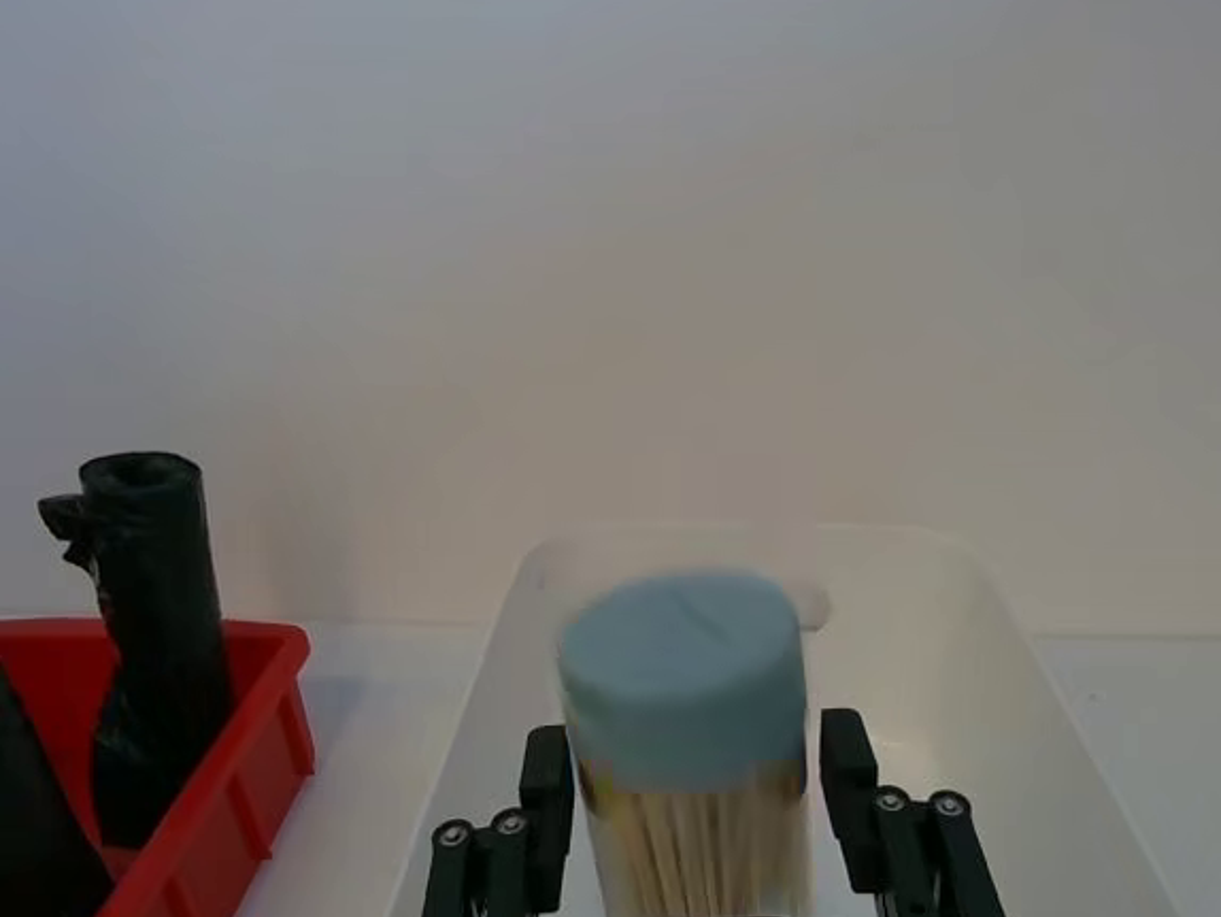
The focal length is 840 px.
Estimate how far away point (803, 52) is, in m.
0.344
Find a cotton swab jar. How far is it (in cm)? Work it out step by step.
Position in the image: (683, 667)
Endpoints: (578, 757), (803, 737)
Span in the image = sqrt((803 - 578)^2 + (757 - 737)^2) = 226 px
Real span: about 3.8 cm
Depth = focal length * real span / span in the image = 840 * 3.8 / 226 = 14.1 cm
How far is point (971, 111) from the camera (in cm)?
35.0
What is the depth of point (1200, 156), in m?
0.351
